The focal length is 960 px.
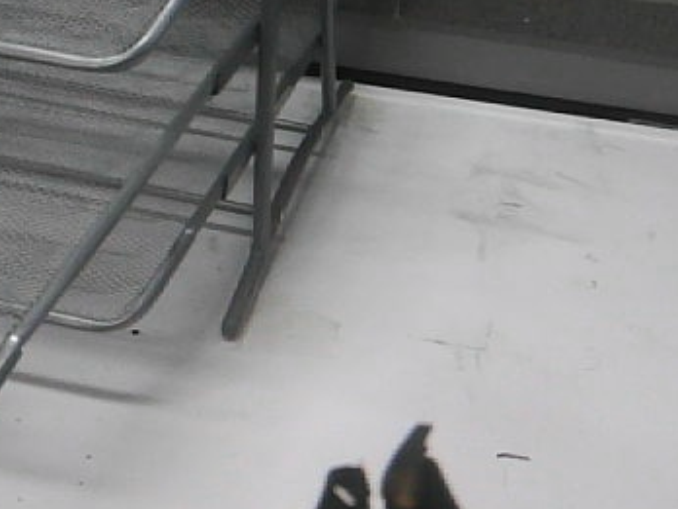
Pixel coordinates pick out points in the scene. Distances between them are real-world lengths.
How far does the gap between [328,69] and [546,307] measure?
0.221 m

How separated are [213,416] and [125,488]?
5.5cm

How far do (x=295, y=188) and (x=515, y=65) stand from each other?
20.3cm

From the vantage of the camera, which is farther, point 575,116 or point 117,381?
point 575,116

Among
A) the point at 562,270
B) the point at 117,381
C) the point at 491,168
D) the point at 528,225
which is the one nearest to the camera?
the point at 117,381

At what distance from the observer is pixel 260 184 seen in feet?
1.682

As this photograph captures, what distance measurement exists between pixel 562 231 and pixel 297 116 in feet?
0.643

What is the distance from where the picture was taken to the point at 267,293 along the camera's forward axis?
0.527 metres

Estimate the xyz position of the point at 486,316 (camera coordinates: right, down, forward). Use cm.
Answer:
(8.0, 3.4, 52.1)

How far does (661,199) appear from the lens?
2.056 feet

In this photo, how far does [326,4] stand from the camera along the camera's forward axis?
600mm

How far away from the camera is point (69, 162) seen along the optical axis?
59.9 cm

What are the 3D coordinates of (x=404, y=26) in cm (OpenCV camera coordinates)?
(4.7, -16.5, 69.7)

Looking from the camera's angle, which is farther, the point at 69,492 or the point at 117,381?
the point at 117,381

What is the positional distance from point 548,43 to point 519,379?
0.298 metres

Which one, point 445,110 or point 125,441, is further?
point 445,110

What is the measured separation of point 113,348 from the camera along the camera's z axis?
1.589ft

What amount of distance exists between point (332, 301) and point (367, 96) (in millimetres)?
241

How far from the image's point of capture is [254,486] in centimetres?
41.9

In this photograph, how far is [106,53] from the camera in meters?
0.388

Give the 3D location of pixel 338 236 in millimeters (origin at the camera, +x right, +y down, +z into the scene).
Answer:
(-1, -10, 574)

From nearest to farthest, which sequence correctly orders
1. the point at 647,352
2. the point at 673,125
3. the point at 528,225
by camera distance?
the point at 647,352
the point at 528,225
the point at 673,125

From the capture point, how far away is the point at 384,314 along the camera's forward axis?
20.39 inches
